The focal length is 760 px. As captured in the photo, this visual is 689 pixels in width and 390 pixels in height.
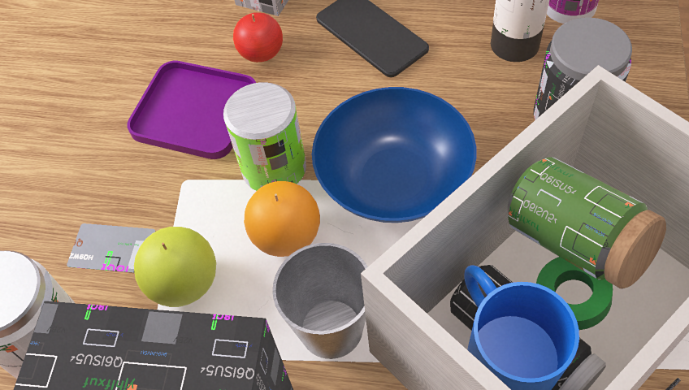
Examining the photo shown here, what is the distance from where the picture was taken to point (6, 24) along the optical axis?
1.027m

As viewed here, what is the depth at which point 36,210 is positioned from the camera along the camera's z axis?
0.862m

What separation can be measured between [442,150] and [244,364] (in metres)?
0.420

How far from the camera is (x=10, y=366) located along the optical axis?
67.4 cm

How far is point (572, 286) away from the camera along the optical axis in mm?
764

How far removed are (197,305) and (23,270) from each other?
18.8 centimetres

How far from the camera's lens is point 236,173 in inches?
34.25

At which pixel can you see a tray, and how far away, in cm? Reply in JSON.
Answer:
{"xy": [187, 109], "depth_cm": 92.2}

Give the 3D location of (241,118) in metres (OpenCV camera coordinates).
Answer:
(-0.104, -0.077, 0.771)

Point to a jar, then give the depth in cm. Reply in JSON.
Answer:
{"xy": [586, 222], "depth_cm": 60.3}

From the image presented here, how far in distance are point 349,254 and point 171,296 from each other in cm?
18.2

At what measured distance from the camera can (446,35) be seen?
0.962 m

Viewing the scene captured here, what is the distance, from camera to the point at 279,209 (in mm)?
755

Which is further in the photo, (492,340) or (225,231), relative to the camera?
(225,231)

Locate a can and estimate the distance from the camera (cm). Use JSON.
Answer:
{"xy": [266, 134], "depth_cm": 76.0}

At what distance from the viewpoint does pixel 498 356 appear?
66.2 cm

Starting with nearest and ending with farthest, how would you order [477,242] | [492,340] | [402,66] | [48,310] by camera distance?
[48,310]
[492,340]
[477,242]
[402,66]

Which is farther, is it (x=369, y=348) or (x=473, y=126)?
(x=473, y=126)

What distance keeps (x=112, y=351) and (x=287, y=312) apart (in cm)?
21.7

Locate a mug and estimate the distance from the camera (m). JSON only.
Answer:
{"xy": [521, 331], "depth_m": 0.670}

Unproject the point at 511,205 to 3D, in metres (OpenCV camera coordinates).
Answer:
(0.141, 0.009, 0.647)
